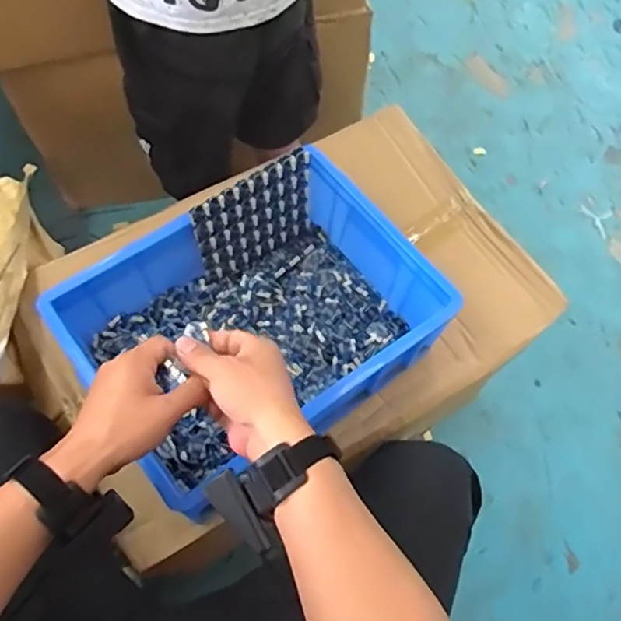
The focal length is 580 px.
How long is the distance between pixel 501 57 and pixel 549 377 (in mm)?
935

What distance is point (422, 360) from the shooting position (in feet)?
2.592

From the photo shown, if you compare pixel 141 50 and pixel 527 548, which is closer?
pixel 141 50

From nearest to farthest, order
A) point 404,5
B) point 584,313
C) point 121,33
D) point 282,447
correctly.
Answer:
1. point 282,447
2. point 121,33
3. point 584,313
4. point 404,5

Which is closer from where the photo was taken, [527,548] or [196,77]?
[196,77]

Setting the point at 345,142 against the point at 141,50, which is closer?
the point at 141,50

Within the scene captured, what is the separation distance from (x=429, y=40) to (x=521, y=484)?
1.209 metres

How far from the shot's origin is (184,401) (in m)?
0.487

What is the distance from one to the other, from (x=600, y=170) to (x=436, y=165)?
0.731 meters

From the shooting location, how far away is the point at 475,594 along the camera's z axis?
105.8 centimetres

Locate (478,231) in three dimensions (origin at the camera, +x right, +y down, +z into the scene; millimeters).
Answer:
(255, -120, 886)

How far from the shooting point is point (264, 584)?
585 mm

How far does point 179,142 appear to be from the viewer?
0.967 metres

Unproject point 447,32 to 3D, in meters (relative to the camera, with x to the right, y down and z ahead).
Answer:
(0.387, -0.785, 1.647)

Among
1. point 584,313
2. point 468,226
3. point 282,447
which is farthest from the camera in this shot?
point 584,313

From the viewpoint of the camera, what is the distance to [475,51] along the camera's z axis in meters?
1.630

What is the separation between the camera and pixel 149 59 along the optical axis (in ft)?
2.608

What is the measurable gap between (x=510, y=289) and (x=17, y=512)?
66.9cm

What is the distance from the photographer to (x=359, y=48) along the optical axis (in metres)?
1.093

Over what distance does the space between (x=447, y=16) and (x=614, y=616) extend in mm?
1525

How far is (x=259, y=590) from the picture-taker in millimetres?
581

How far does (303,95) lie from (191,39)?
0.312 metres

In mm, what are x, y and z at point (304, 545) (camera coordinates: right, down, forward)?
(-4, 170, 423)
